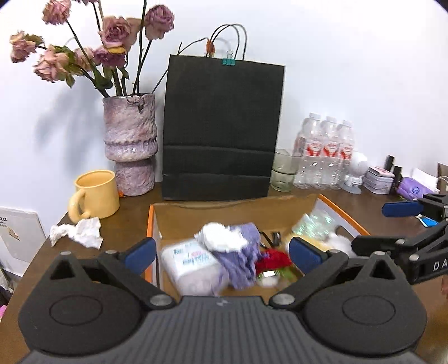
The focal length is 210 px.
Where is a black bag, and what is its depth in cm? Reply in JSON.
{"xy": [223, 129], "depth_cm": 44.4}
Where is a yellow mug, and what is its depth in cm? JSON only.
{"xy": [95, 195], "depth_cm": 36.4}
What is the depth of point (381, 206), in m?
0.54
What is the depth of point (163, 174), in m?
0.46
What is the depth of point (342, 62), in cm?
48.8
